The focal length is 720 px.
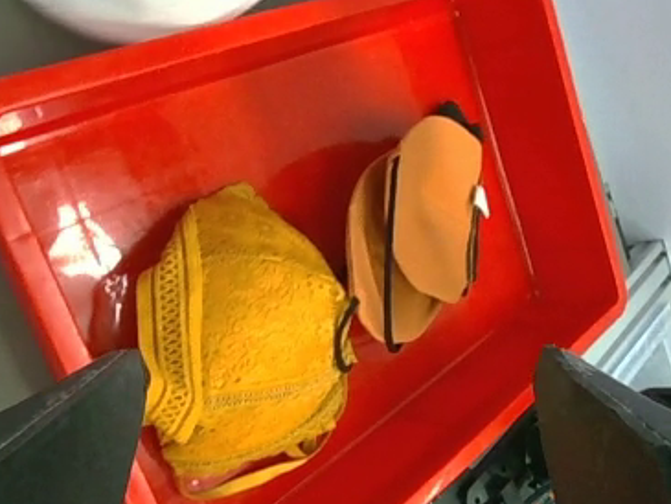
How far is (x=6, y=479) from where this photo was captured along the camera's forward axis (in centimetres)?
8.8

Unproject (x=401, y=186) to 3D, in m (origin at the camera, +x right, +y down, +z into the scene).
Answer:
(0.041, -0.041, 0.452)

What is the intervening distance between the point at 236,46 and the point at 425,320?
234 mm

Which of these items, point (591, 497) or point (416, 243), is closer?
point (591, 497)

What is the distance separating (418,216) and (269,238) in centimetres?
12.6

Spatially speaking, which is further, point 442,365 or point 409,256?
point 442,365

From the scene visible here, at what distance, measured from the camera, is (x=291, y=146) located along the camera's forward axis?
468 mm

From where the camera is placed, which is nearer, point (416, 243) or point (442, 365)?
point (416, 243)

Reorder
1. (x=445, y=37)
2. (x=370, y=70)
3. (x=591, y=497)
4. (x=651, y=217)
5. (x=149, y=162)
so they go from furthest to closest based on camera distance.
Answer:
(x=651, y=217) → (x=445, y=37) → (x=370, y=70) → (x=149, y=162) → (x=591, y=497)

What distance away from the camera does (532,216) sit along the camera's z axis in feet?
1.987

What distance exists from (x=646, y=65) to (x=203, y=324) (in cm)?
56.7

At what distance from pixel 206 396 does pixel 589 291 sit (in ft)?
1.194

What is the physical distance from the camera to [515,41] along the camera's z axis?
559 mm

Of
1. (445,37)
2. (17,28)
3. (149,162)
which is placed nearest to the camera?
(17,28)

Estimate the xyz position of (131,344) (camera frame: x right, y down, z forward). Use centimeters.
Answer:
(-11.1, 5.1, 38.8)

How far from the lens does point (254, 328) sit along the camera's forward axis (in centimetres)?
37.0

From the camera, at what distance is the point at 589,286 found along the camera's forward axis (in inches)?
23.35

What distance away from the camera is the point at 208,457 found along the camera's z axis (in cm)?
38.6

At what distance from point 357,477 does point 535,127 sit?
0.307 m

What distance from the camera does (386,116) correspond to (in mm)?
526

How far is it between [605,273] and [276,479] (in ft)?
1.035

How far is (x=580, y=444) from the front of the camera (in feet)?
0.395

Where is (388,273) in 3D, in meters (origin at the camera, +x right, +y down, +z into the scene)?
(0.031, 0.013, 0.424)
